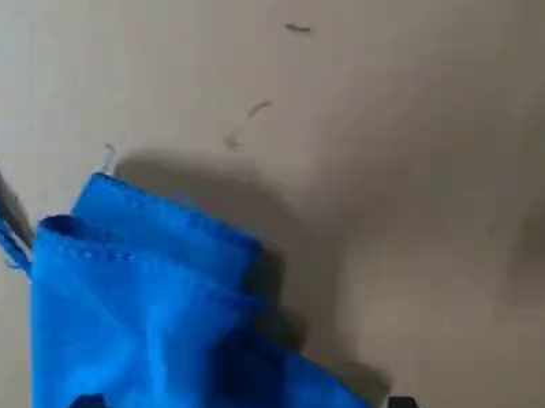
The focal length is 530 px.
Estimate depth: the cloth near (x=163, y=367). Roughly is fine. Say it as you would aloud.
sixteen centimetres
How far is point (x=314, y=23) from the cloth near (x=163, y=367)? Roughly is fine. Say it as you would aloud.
twelve centimetres
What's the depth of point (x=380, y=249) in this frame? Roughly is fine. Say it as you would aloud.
twenty centimetres
